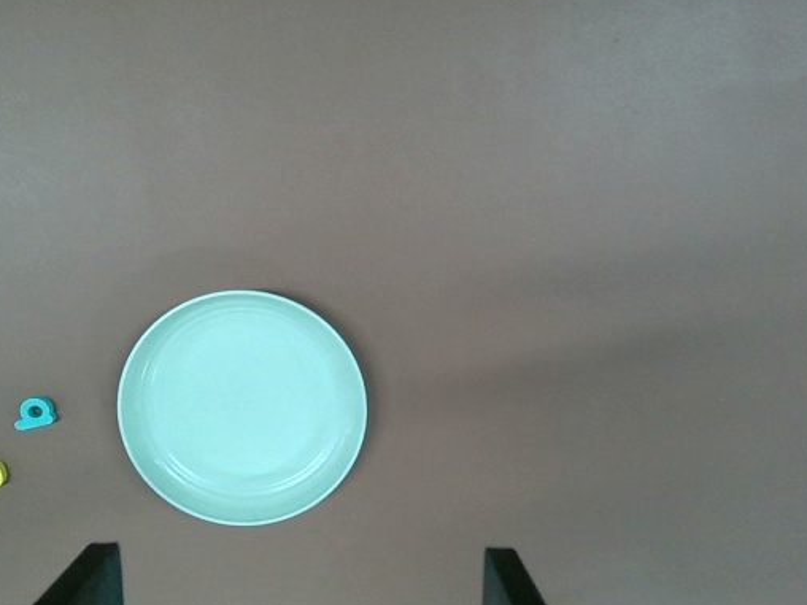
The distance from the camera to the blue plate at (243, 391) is 20.2 inches.
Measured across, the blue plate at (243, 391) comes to 7.8 inches.
